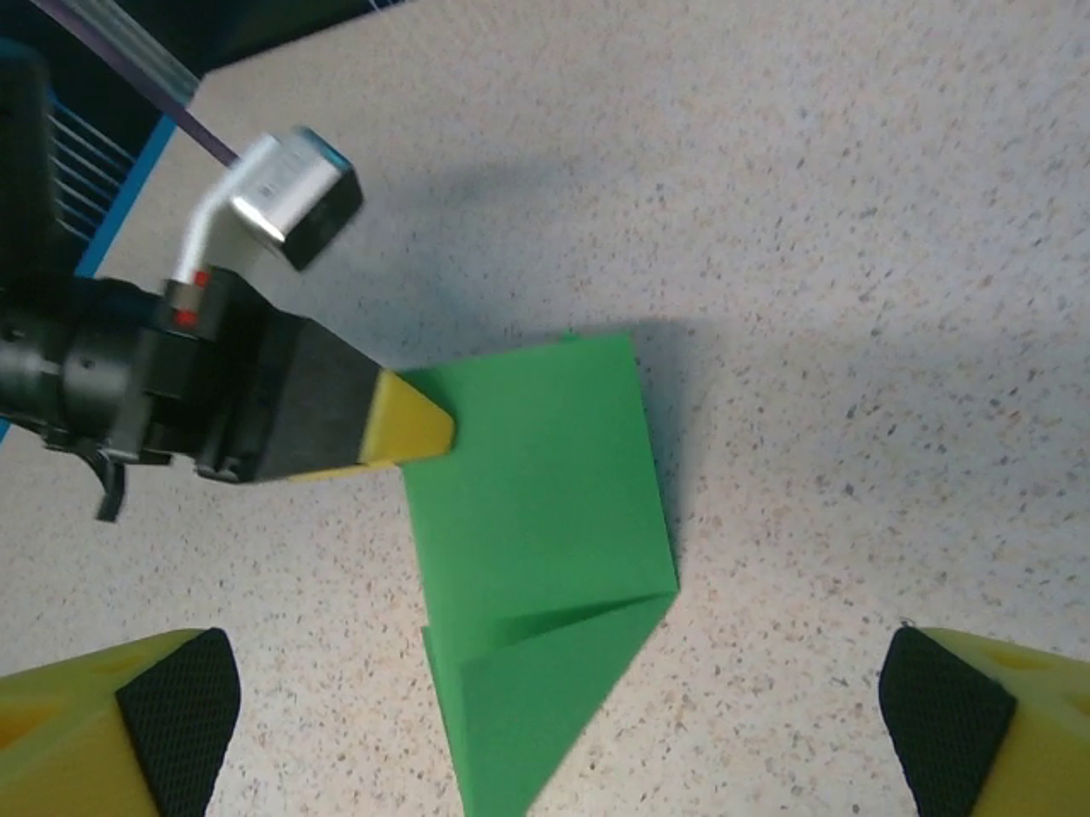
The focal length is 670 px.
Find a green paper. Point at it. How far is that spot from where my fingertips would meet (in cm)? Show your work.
Where the fingertips would meet: at (557, 662), depth ≈ 9.3 cm
Green paper: at (539, 526), depth ≈ 25.9 cm
Forward = object depth - fingertip depth = 25.9 - 9.3 = 16.6 cm
Right of the fingertips ≈ -0.5 cm
Down from the fingertips ≈ 0.9 cm
Straight-line distance = √(forward² + right² + down²) = √(16.6² + (-0.5)² + 0.9²) = 16.6 cm
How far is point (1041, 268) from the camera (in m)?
0.25
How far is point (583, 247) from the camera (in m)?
0.36
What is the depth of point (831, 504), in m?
0.25
